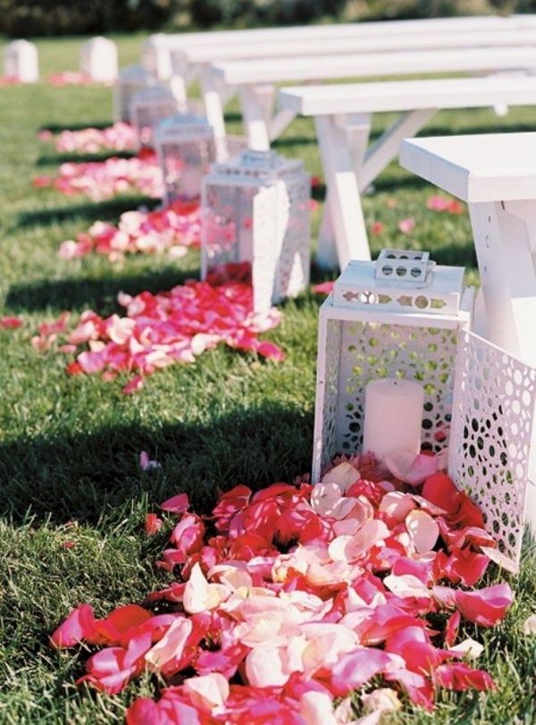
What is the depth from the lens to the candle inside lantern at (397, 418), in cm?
208.6
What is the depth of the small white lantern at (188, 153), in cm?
450.4
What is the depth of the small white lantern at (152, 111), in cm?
612.5
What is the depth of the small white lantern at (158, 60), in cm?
746.5
